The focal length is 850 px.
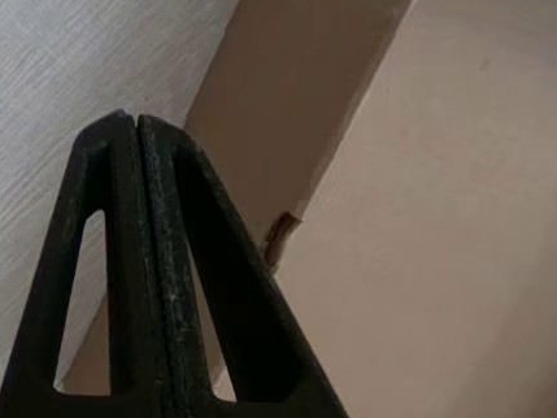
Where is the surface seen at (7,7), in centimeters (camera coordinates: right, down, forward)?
(-11.6, -8.8, 34.9)

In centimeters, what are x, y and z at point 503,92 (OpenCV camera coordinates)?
(10.7, -5.9, 45.9)

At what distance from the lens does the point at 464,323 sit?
0.523 meters

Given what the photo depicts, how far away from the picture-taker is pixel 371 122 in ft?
1.440

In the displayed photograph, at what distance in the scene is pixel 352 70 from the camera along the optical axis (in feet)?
0.982

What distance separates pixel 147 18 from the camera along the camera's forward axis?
37.4cm

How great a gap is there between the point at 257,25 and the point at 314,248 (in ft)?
0.458

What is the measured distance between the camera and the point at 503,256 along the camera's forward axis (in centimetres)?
50.9

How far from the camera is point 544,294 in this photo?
53.3 cm

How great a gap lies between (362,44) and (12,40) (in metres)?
0.157

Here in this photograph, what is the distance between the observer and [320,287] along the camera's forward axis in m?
0.475

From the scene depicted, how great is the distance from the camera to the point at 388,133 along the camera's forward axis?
0.445 meters

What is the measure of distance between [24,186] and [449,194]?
22.3cm

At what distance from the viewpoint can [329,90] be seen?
310mm

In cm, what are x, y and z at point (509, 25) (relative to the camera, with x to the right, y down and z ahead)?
(10.6, -8.9, 44.2)
